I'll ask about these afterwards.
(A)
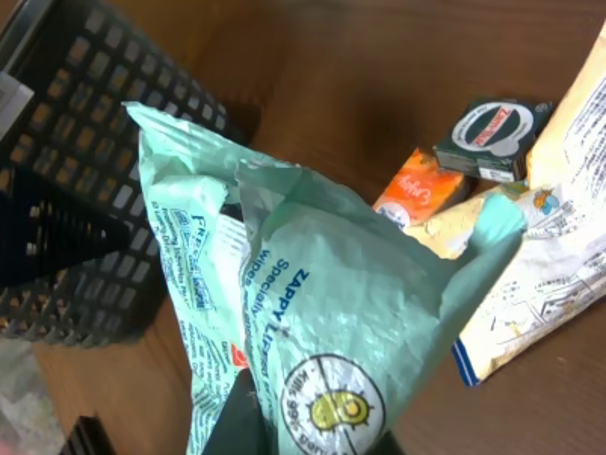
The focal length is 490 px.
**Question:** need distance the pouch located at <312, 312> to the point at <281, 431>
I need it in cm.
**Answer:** 1.7 cm

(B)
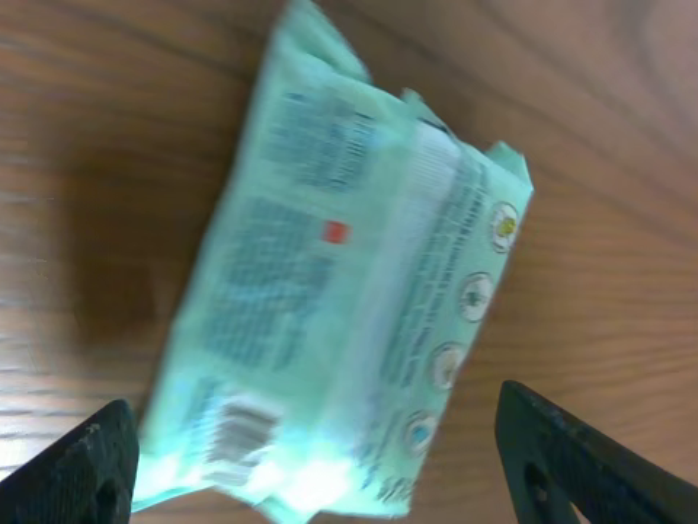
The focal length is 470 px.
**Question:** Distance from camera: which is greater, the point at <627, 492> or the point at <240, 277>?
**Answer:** The point at <240, 277>

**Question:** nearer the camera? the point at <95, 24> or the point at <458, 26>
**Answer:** The point at <95, 24>

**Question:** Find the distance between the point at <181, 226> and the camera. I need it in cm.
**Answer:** 11.9 cm

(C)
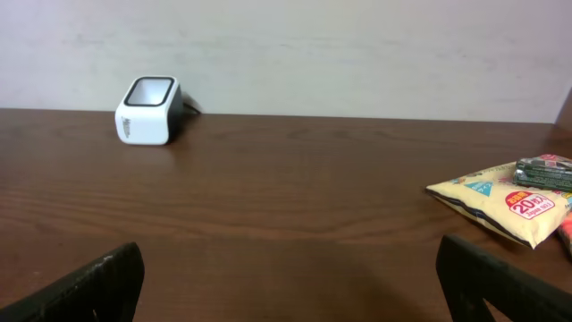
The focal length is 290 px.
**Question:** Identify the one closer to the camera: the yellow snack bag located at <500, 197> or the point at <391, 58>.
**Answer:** The yellow snack bag located at <500, 197>

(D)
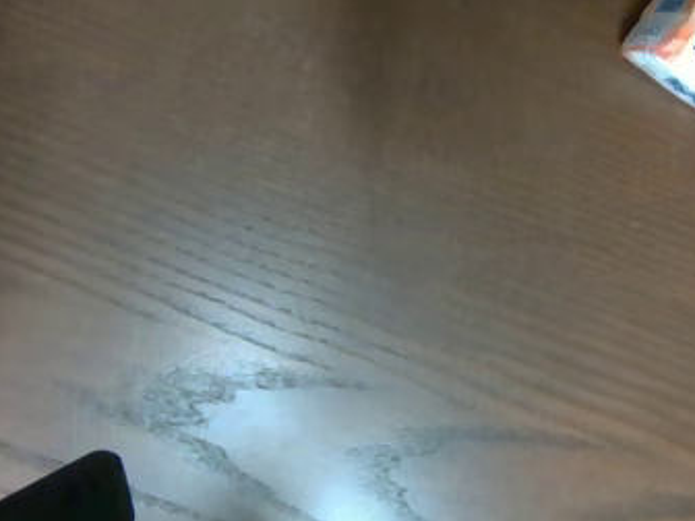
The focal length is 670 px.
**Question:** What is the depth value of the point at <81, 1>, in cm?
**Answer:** 26.2 cm

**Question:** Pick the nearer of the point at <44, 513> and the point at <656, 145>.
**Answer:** The point at <44, 513>

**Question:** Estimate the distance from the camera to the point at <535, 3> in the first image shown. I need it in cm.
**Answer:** 41.9 cm

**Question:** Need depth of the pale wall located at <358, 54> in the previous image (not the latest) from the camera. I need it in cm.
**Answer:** 53.9 cm

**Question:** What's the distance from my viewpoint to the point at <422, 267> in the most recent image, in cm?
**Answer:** 27.8 cm

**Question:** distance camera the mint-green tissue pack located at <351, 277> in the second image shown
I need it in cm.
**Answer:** 11.5 cm

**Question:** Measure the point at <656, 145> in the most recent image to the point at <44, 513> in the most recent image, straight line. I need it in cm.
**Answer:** 26.2 cm

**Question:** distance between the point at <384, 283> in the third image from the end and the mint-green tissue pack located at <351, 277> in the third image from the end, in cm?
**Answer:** 0.8 cm

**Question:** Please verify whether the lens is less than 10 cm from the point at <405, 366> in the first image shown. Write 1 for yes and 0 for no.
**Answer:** 1

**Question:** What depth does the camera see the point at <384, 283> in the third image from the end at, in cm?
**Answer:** 11.7 cm

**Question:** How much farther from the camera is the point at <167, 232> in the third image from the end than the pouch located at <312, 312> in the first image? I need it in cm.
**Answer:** 4.7 cm

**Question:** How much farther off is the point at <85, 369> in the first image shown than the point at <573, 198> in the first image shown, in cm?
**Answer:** 40.6 cm

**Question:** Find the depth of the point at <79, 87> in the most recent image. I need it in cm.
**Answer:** 26.7 cm

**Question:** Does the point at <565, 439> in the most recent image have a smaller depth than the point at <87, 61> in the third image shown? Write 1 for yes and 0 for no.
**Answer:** 1

